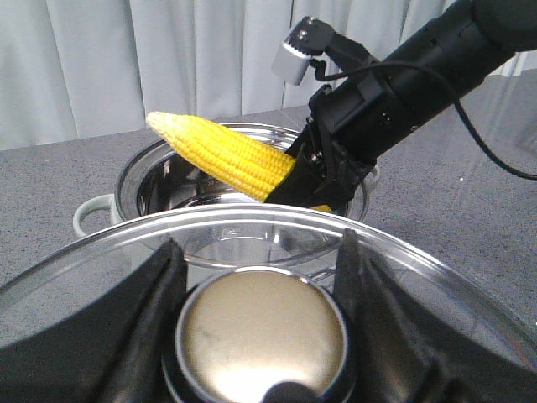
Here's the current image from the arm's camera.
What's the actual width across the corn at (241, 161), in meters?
0.044 m

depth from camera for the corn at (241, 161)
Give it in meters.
0.357 m

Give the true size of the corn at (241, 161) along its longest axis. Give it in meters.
0.141 m

